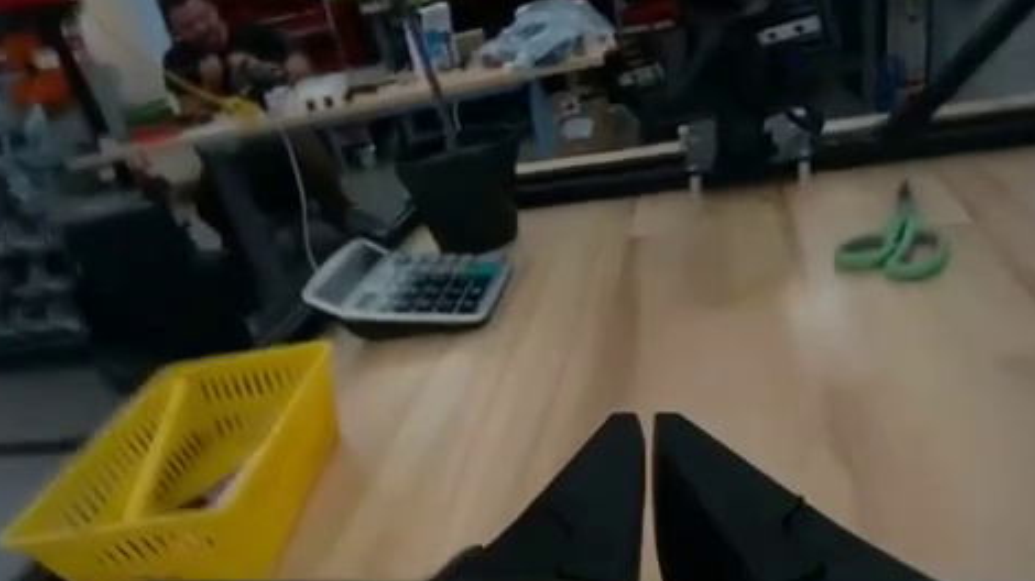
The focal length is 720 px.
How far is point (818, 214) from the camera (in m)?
0.62
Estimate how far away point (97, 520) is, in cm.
36.0
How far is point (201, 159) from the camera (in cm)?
269.7
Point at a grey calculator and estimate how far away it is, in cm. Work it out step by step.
Location: (399, 293)
Edges: (310, 283), (496, 302)
Span in pixels = √((496 - 310)² + (302 - 283)²) = 187 px
Physical span ≈ 14.9 cm
Distance from the camera = focal length × physical span / span in pixels = 720 × 14.9 / 187 = 57.4 cm
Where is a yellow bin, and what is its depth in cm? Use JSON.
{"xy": [219, 443], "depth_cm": 44.7}
